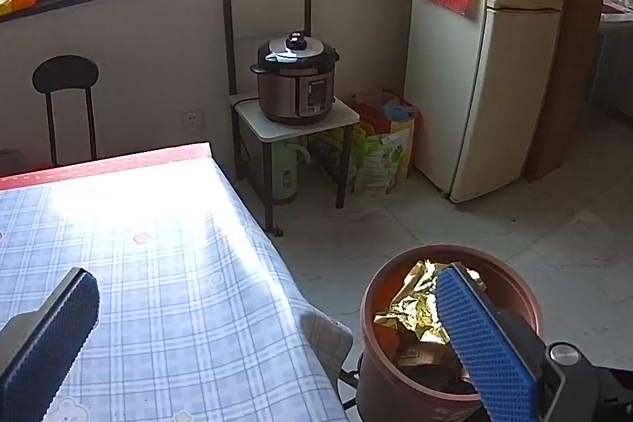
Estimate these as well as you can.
Tell me the width of the pressure cooker at [294, 66] in the real world. (Unit: metres) Answer in JSON.
Answer: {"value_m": 0.27}
If I'm looking through this camera, how far away is the brown trash bin at [403, 412] (metres)? Answer in JSON.
Answer: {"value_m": 0.45}
